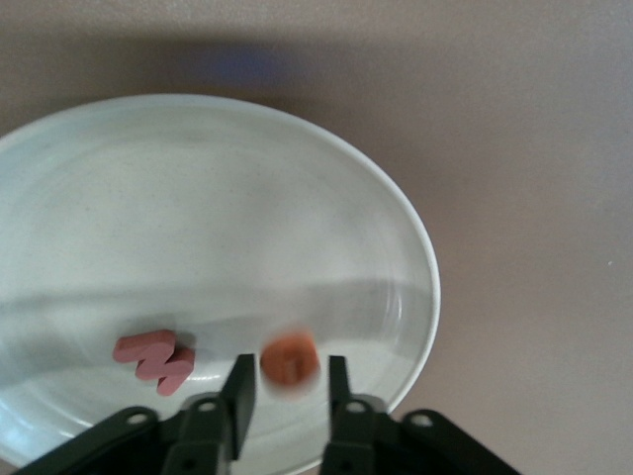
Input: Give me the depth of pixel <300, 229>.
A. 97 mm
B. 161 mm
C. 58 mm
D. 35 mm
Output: B
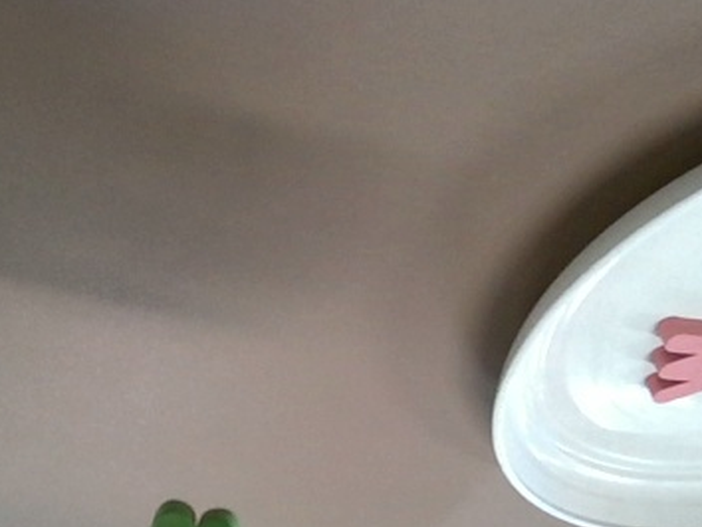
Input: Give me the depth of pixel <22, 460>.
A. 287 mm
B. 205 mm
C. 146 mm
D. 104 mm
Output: A
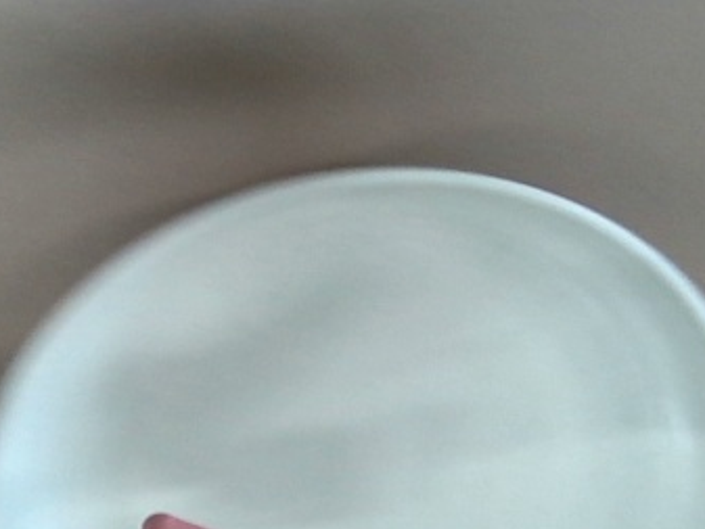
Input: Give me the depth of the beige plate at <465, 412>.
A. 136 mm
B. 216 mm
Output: B
